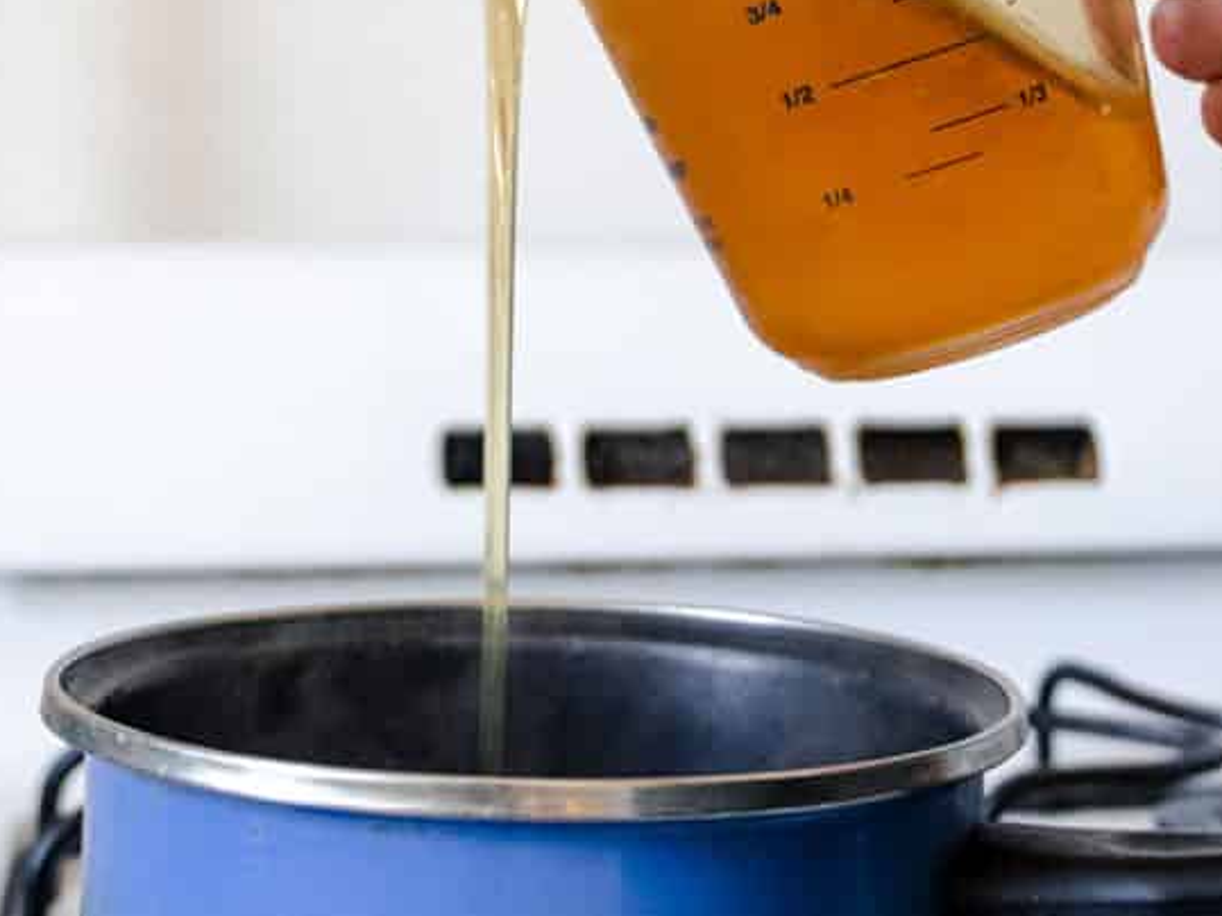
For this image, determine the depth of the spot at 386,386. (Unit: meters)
about 1.061 meters
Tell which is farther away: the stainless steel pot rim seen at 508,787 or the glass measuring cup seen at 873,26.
the glass measuring cup
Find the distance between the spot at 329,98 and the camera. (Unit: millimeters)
about 1234 millimeters
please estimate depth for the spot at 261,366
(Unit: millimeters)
about 1058 millimeters
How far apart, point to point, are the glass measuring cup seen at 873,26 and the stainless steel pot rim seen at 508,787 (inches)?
about 6.8 inches
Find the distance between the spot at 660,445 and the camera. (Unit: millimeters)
about 1068 millimeters
